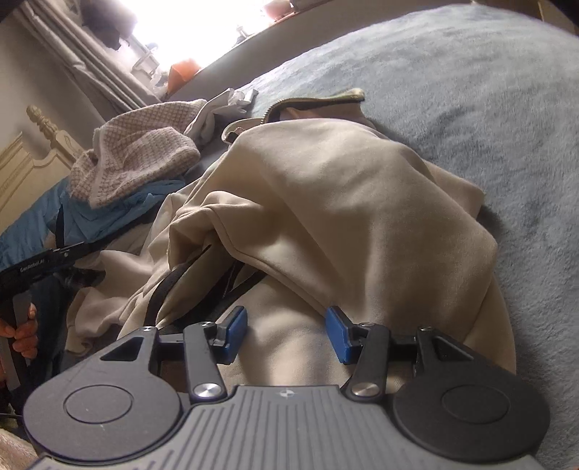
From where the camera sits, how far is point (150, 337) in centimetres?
7.6

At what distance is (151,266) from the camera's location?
0.36 meters

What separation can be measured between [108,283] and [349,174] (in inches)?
17.98

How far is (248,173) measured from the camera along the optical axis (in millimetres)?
183

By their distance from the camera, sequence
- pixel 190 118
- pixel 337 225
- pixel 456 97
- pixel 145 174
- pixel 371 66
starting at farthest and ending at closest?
pixel 190 118
pixel 145 174
pixel 371 66
pixel 456 97
pixel 337 225

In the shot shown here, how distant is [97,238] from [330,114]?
46.6 centimetres

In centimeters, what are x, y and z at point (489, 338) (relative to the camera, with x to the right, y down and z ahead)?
(9.2, 4.1, 9.2)

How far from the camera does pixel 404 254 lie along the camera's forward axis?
0.10 metres

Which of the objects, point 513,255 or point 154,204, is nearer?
point 513,255

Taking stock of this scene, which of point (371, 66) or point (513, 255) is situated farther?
point (371, 66)

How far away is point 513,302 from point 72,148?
5.877ft

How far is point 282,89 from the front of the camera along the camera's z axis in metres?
0.54

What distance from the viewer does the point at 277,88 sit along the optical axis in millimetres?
581

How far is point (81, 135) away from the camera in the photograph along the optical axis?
1214 mm

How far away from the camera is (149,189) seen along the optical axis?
452 millimetres

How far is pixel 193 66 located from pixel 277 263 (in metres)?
1.87

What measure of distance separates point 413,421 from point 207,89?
181.2cm

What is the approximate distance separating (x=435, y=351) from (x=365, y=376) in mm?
25

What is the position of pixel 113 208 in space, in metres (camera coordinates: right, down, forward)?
(-0.347, -0.080, 0.455)

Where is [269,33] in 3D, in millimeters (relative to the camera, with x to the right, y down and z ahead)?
(-102, -1203, 1156)

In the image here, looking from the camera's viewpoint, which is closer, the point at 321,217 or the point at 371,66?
the point at 321,217

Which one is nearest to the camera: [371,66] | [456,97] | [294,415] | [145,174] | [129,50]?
[294,415]

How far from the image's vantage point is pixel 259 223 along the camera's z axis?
166 millimetres
